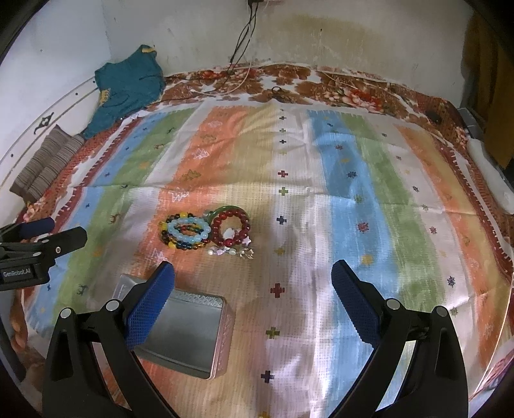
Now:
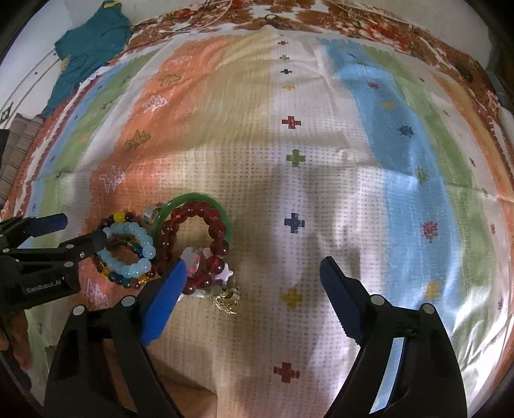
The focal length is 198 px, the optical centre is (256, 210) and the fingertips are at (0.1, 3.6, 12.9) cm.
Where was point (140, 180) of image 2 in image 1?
[199, 197]
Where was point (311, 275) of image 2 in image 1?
[289, 241]
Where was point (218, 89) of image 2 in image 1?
[241, 151]
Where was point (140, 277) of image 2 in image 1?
[199, 242]
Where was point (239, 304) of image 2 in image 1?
[253, 255]
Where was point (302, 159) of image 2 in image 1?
[286, 191]
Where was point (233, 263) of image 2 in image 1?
[251, 237]
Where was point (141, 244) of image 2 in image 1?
[202, 227]
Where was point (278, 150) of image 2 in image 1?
[274, 187]
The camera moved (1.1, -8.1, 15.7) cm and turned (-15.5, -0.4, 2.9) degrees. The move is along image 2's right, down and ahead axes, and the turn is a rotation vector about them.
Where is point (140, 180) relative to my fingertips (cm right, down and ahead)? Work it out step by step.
Match in image 1: (199, 197)
Lens distortion: too large to triangulate
Depth by eye ≈ 17.1 cm
Right of the camera ≈ -11.6 cm
Down from the camera ≈ -3.0 cm
From the fingertips = (right, down, depth) − fingertips = (-11.6, -3.0, 17.1) − (0.1, 3.6, 12.9) = (-11.7, -6.6, 4.2) cm
Between the fingers? no
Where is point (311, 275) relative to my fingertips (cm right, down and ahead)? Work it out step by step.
Match in image 1: (289, 241)
Lens distortion: small
Corrected for the turn = (289, 241) rotated by (15.5, 0.4, -2.9) degrees = (290, 185)
Parallax in y = 185 − 275 = -90 px
Pixels from centre = 185 − 210 = -25 px
Depth = (focal length × move down − pixels from centre × move ahead) ÷ parallax = (198 × (-8.1) − (-25) × 15.7) ÷ (-90) = (-1603.8 − (-392.5)) ÷ (-90) = -1211.3 ÷ (-90) = 13.5 cm
Right of the camera ≈ 4.0 cm
Down from the camera ≈ 4.7 cm
From the fingertips = (right, down, depth) − fingertips = (4.0, 4.7, 13.5) − (0.1, 3.6, 12.9) = (3.9, 1.1, 0.6) cm
Between the fingers? maybe
